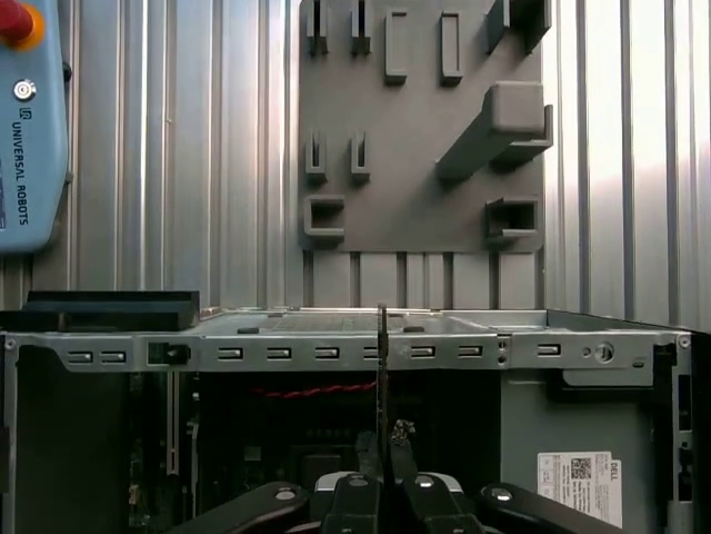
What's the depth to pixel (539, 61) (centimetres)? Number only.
37.3
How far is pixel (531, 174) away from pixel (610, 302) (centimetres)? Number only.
13.0
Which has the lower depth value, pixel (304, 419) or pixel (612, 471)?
pixel (612, 471)
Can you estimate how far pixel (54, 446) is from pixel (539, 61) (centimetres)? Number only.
46.0
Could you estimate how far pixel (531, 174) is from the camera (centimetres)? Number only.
37.3
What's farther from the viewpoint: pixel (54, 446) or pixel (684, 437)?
pixel (54, 446)
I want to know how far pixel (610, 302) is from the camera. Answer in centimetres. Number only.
37.7
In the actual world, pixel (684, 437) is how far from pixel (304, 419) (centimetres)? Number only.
24.9
